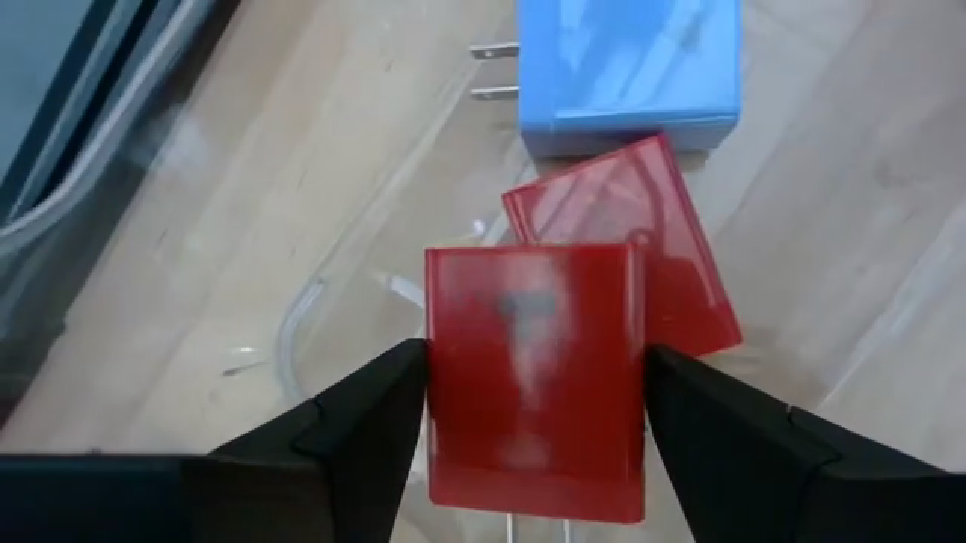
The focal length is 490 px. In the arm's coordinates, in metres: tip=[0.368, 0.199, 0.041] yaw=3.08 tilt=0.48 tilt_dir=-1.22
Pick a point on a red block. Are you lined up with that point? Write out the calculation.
Red block: at (527, 376)
Where the gripper would land: (532, 361)
Gap right in the picture: about 0.000 m
Gap up in the picture: about -0.002 m
Picture right, in the arm's axes = (cos(yaw), sin(yaw)) = (cos(3.08), sin(3.08)) = (-0.998, 0.062)
Picture up, in the arm's axes = (-sin(yaw), cos(yaw)) = (-0.062, -0.998)
Move = gap right * picture right + gap up * picture up = 0.000 * (-0.998, 0.062) + (-0.002) * (-0.062, -0.998) = (0.000, 0.002) m
Target = tip + move = (0.368, 0.199) + (0.000, 0.002) = (0.368, 0.201) m
Distance to move = sqrt(0.000^2 + 0.002^2) = 0.002 m
Lined up (within 0.02 m)? 0.002 < 0.02, so yes
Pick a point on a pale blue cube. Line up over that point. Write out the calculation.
Pale blue cube: at (627, 68)
Where the gripper would land: (532, 361)
Gap right in the picture: about 0.024 m
Gap up in the picture: about 0.074 m
Picture right, in the arm's axes = (cos(yaw), sin(yaw)) = (cos(3.08), sin(3.08)) = (-0.998, 0.062)
Picture up, in the arm's axes = (-sin(yaw), cos(yaw)) = (-0.062, -0.998)
Move = gap right * picture right + gap up * picture up = 0.024 * (-0.998, 0.062) + 0.074 * (-0.062, -0.998) = (-0.029, -0.072) m
Target = tip + move = (0.368, 0.199) + (-0.029, -0.072) = (0.339, 0.127) m
Distance to move = sqrt((-0.029)^2 + (-0.072)^2) = 0.078 m
Lined up before moving (within 0.02 m)? 0.078 >= 0.02, so no
